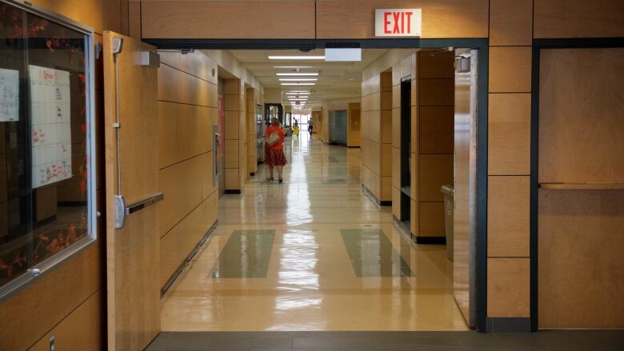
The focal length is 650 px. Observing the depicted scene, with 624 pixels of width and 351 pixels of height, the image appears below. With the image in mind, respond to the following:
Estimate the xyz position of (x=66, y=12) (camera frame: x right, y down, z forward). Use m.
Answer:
(-1.31, -0.87, 3.46)

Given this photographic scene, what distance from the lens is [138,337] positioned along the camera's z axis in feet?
14.5

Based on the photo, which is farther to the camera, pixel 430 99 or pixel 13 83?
pixel 430 99

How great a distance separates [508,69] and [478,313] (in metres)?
1.86

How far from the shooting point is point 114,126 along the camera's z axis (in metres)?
3.83

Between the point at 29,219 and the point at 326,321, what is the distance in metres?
2.80

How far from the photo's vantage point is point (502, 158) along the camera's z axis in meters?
4.86

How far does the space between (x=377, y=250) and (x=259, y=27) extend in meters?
4.06

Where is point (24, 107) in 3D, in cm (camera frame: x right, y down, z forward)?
(-132, -31, 297)

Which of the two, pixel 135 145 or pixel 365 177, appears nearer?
pixel 135 145

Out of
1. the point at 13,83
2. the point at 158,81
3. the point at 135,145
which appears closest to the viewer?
the point at 13,83

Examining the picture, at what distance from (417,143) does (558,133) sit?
138 inches

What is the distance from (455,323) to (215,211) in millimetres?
5201

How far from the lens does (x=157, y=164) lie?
15.4 ft

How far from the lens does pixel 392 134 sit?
37.3 ft

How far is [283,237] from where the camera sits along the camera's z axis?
8953 mm

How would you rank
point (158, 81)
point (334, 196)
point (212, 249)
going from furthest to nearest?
point (334, 196)
point (212, 249)
point (158, 81)

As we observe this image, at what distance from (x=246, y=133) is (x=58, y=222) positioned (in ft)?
42.2

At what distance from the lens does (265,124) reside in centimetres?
2359

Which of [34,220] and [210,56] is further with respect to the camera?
[210,56]

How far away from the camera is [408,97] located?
31.9 feet

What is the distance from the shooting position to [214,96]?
936cm

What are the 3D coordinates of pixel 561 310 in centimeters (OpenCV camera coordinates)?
(192, 104, 498)
